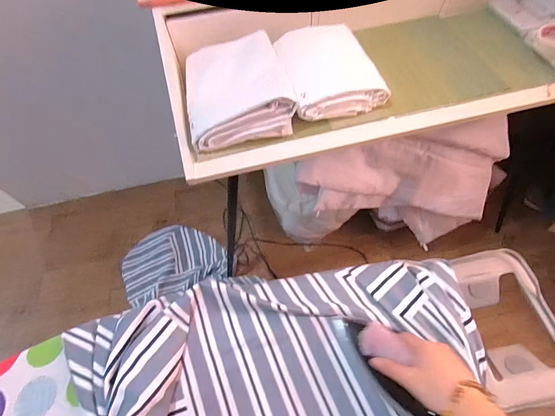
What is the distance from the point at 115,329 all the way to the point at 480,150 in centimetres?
99.3

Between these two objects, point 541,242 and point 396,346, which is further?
point 541,242

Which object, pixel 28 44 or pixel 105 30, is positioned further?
pixel 105 30

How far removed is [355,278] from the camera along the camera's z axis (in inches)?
22.86

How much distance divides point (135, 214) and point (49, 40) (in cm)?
90.7

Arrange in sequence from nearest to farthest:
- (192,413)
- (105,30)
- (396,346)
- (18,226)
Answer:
(396,346), (192,413), (18,226), (105,30)

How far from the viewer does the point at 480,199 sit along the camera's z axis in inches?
42.00

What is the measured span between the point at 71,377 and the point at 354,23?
1.08 metres

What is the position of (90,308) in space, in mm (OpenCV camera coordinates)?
(-742, 399, 1246)

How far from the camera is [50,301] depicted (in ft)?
4.13

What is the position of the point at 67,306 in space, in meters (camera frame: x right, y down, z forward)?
(-0.827, 0.389, 1.237)

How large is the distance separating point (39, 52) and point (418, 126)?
1697 millimetres

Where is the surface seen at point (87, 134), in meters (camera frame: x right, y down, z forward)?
(-1.035, -0.399, 1.714)

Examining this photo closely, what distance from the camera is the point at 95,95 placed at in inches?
67.87

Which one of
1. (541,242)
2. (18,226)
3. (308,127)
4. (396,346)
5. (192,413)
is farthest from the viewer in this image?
(18,226)

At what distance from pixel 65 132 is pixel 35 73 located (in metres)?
0.29

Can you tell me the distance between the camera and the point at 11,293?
128.6cm

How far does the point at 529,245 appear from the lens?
4.302 ft

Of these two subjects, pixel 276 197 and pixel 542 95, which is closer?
pixel 542 95

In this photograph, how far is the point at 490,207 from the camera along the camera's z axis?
130.5 cm

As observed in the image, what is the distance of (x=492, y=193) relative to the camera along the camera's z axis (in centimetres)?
127.6

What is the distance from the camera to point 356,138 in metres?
0.71

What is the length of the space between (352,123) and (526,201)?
107.7cm
